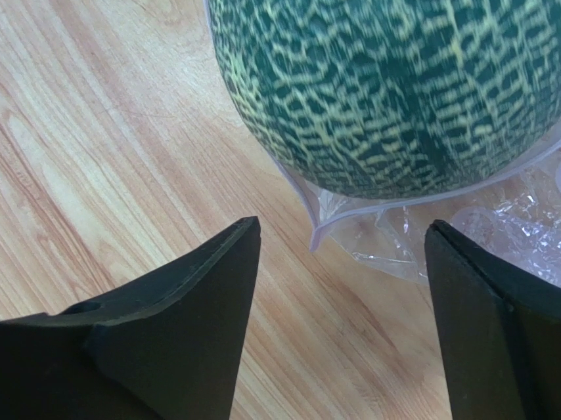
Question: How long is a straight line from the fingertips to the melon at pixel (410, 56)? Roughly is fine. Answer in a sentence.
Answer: The distance from the fingertips to the melon at pixel (410, 56) is 78 mm.

